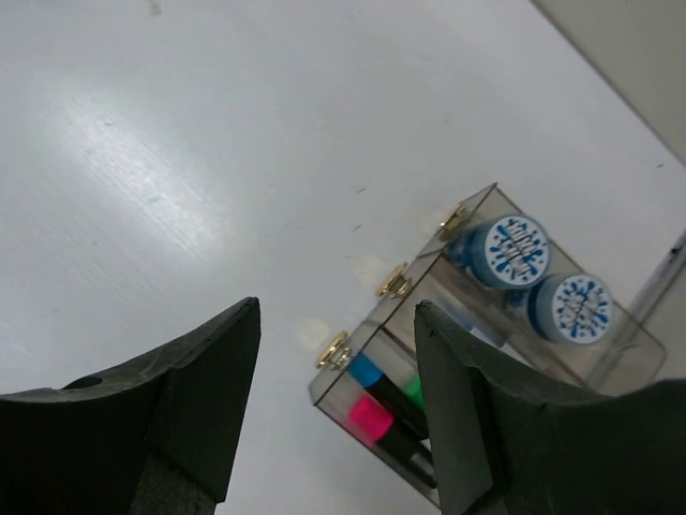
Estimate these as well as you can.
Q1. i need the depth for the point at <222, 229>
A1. 14.9 inches

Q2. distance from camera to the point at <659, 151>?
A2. 18.6 inches

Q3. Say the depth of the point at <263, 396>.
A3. 14.5 inches

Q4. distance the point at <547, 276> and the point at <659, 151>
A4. 9.6 inches

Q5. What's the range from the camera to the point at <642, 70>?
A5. 17.2 inches

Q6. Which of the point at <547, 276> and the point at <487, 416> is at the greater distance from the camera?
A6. The point at <547, 276>

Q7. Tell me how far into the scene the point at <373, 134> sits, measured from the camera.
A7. 16.3 inches

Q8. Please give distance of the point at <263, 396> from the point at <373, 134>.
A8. 10.5 inches

